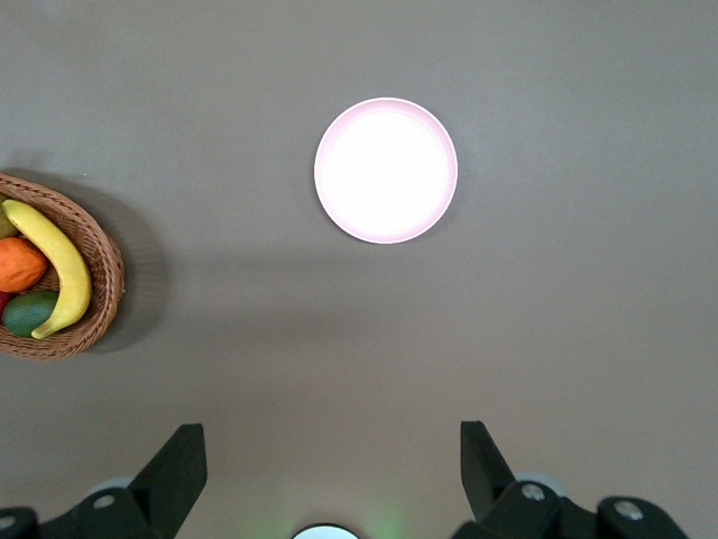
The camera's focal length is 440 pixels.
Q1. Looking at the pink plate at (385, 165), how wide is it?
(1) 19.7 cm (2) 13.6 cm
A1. (1) 19.7 cm

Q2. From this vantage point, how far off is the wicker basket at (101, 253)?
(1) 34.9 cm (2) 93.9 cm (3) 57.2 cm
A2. (3) 57.2 cm

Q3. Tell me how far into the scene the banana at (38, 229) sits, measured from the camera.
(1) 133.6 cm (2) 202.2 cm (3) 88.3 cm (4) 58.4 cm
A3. (4) 58.4 cm

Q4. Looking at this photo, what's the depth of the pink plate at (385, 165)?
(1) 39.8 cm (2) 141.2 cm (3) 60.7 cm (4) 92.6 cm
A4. (3) 60.7 cm

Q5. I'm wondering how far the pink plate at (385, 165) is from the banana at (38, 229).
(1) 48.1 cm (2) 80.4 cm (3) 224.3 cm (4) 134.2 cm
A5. (1) 48.1 cm

